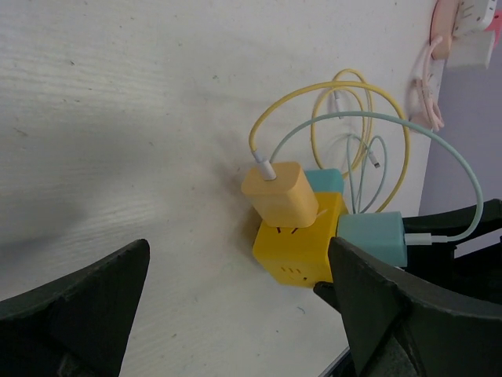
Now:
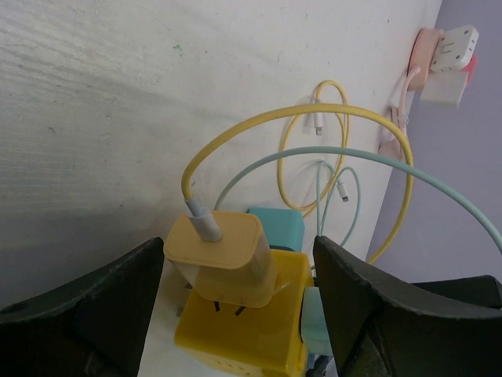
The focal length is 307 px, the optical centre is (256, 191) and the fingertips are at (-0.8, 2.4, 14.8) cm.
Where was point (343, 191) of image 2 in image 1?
[374, 158]
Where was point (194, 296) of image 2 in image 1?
[263, 225]
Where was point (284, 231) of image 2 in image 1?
[326, 183]
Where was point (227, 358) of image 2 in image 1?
[287, 261]
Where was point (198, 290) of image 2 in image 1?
[266, 220]
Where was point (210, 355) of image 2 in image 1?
[276, 262]
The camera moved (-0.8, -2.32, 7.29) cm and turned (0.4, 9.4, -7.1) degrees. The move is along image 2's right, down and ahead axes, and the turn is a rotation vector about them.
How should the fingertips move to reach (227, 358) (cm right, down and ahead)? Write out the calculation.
Match in image 1: (287, 261)
Lens distortion: small
Corrected for the turn = (287, 261) rotated by (-0.4, -9.4, 7.1) degrees = (228, 263)
Shift in y = 263 - 358 = -95 px
Pixels from centre = 263 - 191 = 72 px
Depth = (focal length * move down - pixels from centre * move ahead) / shift = (307 * (-2.32) - 72 * 7.29) / (-95) = (-712.24 - 524.88) / (-95) = -1237.12 / (-95) = 13.0 cm
Right of the camera = (x - centre x) * depth / focal length = (227 - 256) * 13.0 / 307 = -1.2 cm
Down from the camera = (y - centre y) * depth / focal length = (358 - 191) * 13.0 / 307 = 7.1 cm
From the fingertips = (right, down, depth) - fingertips = (-1.2, 7.1, 13.0) - (-0.8, 2.4, 14.8) = (-0.4, 4.7, -1.8) cm
Between the fingers? no
